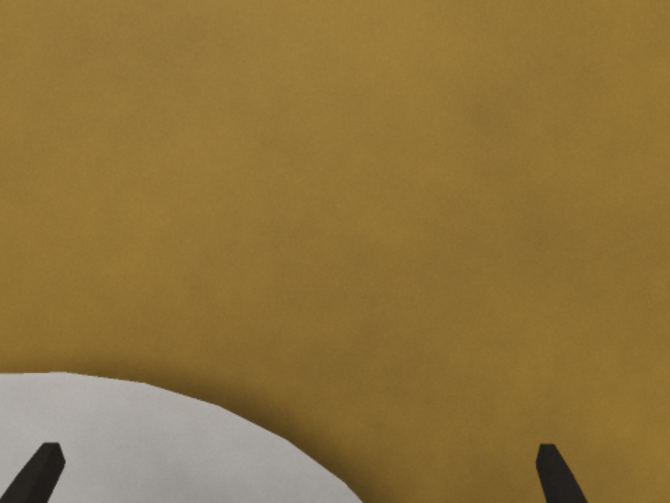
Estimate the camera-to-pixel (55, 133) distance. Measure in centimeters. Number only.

18.3

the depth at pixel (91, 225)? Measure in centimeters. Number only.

18.7

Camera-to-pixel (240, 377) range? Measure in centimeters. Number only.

19.5

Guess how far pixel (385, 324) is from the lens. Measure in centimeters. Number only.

19.4

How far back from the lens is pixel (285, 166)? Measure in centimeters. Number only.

18.6

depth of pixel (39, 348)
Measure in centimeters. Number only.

19.2

